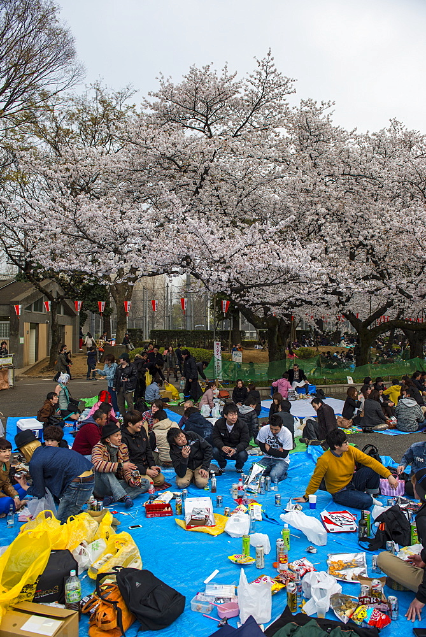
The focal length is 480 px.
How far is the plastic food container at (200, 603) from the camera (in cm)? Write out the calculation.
Edges: (190, 603), (212, 603)
True span ≈ 19.7 cm
Apparent span = 212 - 190 = 22 px
Distance = focal length · true span / apparent span = 480 · 19.7 / 22 = 429.8 cm
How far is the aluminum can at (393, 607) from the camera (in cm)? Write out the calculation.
Edges: (391, 595), (396, 620)
True span ≈ 20.8 cm
Apparent span = √((396 - 391)² + (620 - 595)²) = 25 px
Distance = focal length · true span / apparent span = 480 · 20.8 / 25 = 399.4 cm
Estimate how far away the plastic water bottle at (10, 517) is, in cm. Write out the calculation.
Edges: (10, 504), (10, 527)
True span ≈ 29.4 cm
Apparent span = 527 - 504 = 23 px
Distance = focal length · true span / apparent span = 480 · 29.4 / 23 = 613.6 cm
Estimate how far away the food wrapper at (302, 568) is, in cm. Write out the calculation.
Edges: (292, 571), (310, 562)
True span ≈ 20.4 cm
Apparent span = √((310 - 292)² + (571 - 562)²) = 20 px
Distance = focal length · true span / apparent span = 480 · 20.4 / 20 = 489.6 cm
